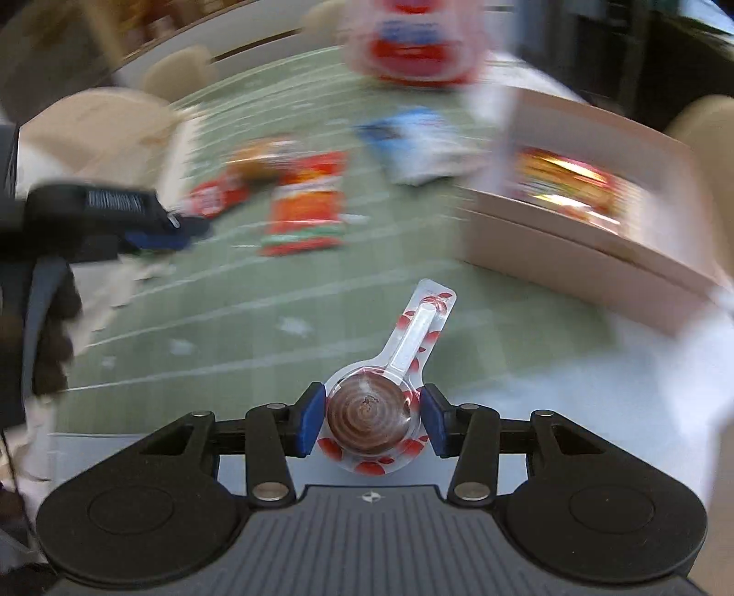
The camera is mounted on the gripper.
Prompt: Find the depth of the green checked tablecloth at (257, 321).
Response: 9.7 in

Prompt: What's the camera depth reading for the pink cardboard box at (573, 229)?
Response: 6.8 in

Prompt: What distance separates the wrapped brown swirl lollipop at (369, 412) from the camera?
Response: 5.1 in

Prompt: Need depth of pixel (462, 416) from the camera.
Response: 3.8 in

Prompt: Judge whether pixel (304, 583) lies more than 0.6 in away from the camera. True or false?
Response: true

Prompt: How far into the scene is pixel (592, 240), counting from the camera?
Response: 6.7 in

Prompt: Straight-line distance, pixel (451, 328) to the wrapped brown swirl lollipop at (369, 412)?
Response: 4.2 in

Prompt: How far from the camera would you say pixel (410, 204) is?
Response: 11.2 in

